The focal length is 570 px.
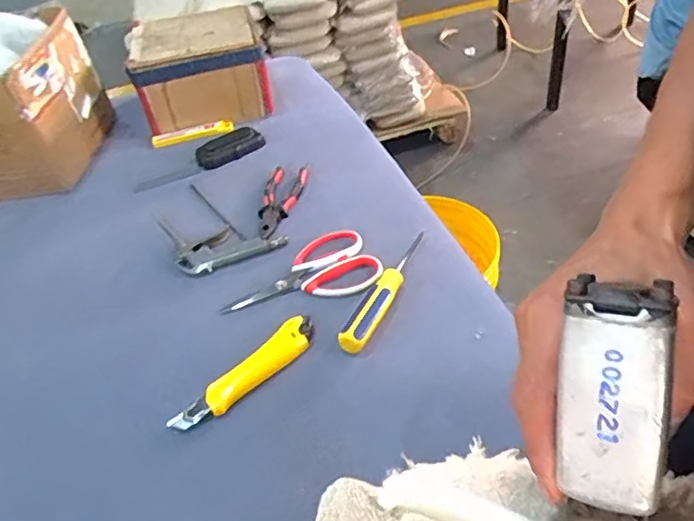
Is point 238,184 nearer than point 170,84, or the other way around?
point 238,184

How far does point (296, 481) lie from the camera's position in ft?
1.684

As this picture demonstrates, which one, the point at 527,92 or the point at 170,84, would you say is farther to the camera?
the point at 527,92

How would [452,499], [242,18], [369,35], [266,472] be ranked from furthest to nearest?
[369,35] → [242,18] → [266,472] → [452,499]

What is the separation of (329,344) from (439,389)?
0.399ft

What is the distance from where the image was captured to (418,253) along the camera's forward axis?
2.275 ft

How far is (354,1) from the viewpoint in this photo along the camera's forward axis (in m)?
1.721

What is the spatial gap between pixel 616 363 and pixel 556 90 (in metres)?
2.299

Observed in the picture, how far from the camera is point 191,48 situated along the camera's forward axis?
0.906 metres

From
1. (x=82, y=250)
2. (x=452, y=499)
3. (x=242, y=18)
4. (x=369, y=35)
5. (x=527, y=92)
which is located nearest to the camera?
(x=452, y=499)

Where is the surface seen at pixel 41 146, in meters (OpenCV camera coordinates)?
(-0.471, -0.176, 0.869)

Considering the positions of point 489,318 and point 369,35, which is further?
point 369,35

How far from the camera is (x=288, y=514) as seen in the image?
1.616 feet

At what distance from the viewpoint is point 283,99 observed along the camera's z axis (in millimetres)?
1030

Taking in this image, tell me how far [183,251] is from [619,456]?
23.28 inches

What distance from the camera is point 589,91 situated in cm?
229.2

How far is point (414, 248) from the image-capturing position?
2.296 feet

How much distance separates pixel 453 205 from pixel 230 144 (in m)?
0.685

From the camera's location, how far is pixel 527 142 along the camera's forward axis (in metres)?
2.171

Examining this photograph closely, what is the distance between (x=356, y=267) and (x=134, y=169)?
16.96 inches

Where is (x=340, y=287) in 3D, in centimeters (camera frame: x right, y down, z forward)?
(-0.8, 3.2, 67.3)

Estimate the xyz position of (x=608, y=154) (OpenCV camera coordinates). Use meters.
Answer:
(0.936, -0.378, 2.064)

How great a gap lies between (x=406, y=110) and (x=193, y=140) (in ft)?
4.332
